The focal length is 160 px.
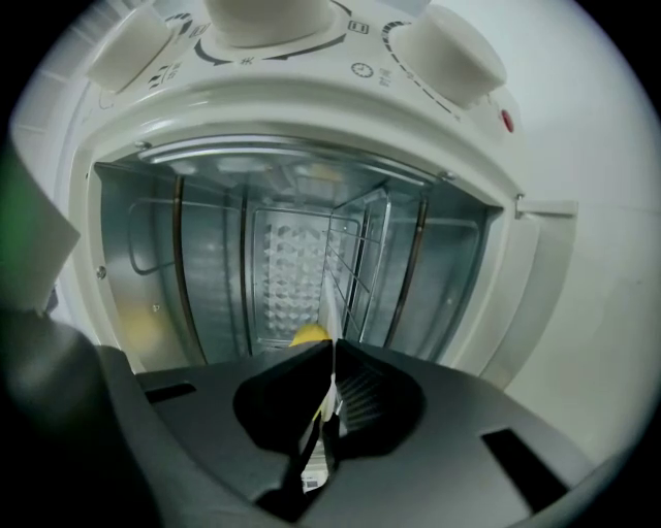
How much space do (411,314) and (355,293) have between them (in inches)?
5.38

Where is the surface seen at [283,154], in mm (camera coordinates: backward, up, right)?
(-67, 55, -25)

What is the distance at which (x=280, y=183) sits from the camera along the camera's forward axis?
0.12 metres

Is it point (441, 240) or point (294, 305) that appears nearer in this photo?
point (441, 240)

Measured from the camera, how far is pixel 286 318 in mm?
308

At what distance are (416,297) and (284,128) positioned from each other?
0.15m

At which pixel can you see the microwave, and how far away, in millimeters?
(309,128), 37 millimeters

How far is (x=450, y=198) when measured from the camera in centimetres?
7.2

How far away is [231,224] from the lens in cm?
19.8

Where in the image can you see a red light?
(507, 122)

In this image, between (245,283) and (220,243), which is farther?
(245,283)

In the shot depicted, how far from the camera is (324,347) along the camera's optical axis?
0.307ft

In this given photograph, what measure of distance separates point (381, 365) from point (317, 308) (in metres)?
0.26

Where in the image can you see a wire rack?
(355,258)

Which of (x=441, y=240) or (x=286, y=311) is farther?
(x=286, y=311)

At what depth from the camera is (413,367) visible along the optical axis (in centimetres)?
6.1

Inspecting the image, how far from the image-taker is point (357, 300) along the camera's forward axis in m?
0.26

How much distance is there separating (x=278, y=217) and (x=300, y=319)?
0.21 metres

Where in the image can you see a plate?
[326, 310]

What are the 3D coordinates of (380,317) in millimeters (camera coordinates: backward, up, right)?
(-210, -77, 67)

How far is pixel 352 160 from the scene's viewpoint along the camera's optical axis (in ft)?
0.23
